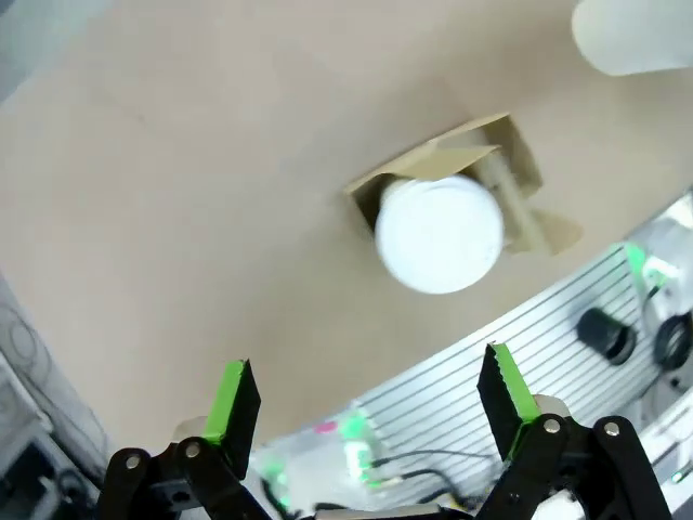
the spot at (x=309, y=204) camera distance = 43 cm
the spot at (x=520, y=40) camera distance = 40 cm
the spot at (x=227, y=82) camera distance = 40 cm
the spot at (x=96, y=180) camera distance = 41 cm
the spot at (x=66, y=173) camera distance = 40 cm
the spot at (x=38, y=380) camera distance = 140 cm
